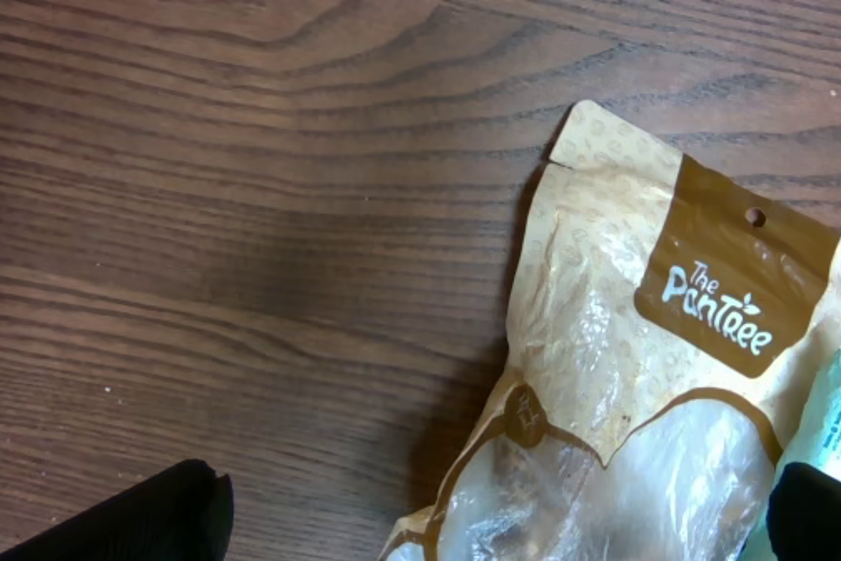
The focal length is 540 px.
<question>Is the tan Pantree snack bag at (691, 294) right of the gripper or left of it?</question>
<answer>right</answer>
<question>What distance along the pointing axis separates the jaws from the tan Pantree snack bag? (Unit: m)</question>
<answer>0.094</answer>
